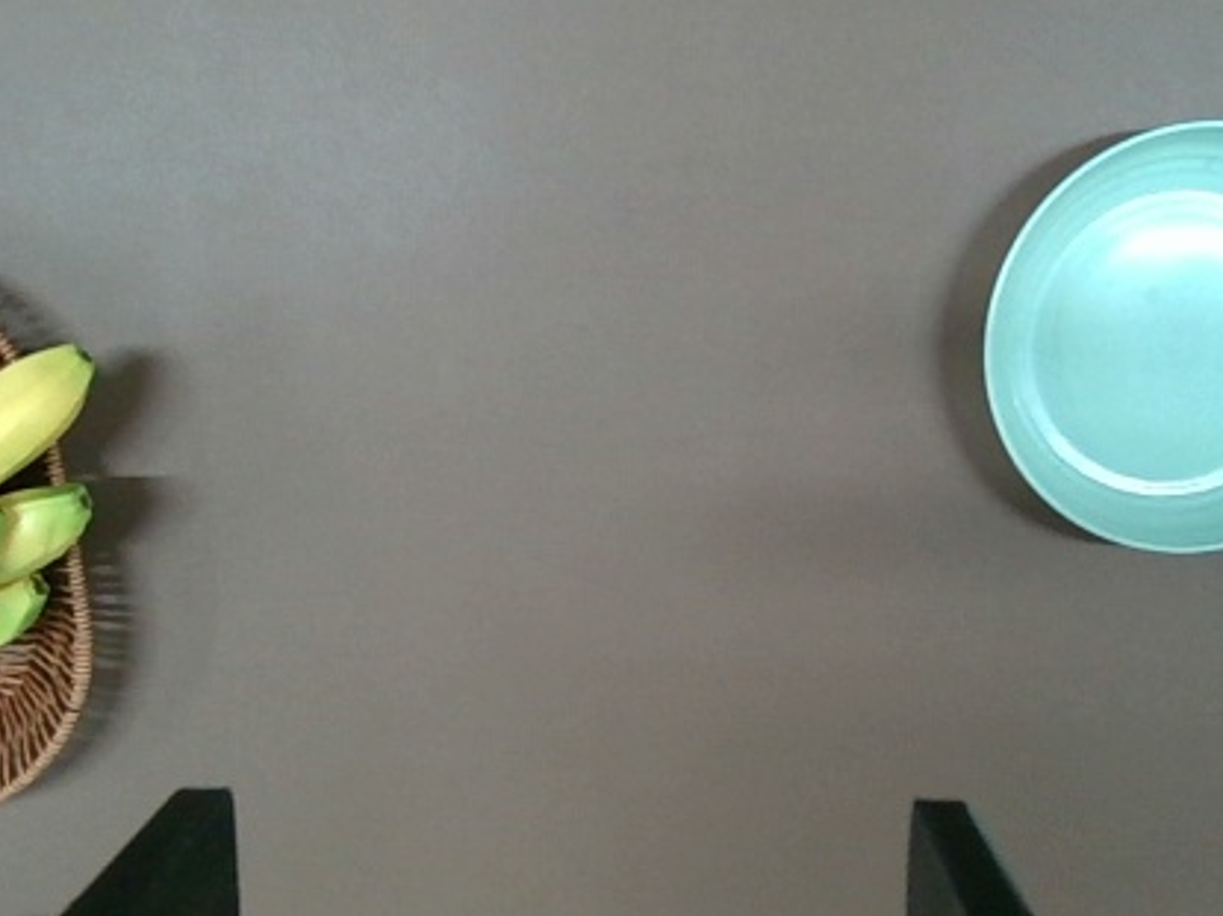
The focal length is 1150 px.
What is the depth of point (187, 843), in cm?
13.3
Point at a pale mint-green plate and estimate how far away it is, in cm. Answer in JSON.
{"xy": [1203, 307], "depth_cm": 53.7}
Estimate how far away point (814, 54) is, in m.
0.520
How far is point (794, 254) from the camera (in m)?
0.536
